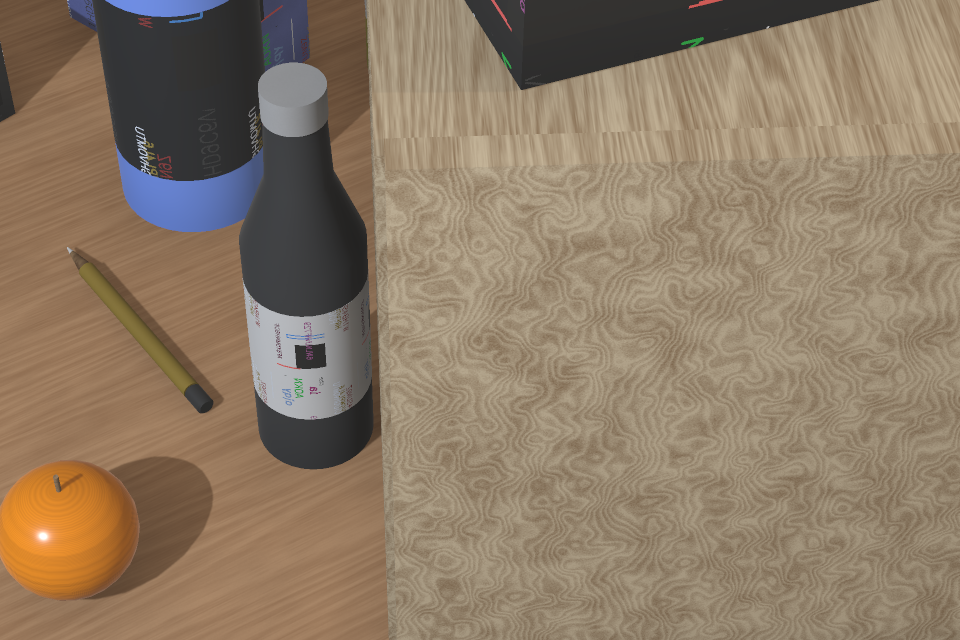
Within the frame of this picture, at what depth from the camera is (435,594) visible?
85.3cm

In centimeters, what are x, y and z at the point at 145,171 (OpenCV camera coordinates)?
(-18.6, -8.3, 107.6)

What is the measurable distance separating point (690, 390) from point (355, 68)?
0.506 metres

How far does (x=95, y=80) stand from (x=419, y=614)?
1.571 feet

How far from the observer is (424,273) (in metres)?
0.703

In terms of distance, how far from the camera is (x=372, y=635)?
0.921 m

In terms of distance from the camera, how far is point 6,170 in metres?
1.135

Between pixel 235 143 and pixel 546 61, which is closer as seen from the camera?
pixel 546 61

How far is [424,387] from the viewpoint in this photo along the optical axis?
2.459ft

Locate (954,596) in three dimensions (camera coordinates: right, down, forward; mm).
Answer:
(216, 126, 880)

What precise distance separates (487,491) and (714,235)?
16.6 centimetres

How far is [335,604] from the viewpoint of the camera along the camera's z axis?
93.2 centimetres

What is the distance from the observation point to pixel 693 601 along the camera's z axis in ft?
2.853

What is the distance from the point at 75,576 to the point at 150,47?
0.283 metres

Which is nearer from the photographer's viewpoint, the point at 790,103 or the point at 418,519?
the point at 790,103

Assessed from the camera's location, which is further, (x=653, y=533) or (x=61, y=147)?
(x=61, y=147)

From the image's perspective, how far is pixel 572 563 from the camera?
2.763 feet
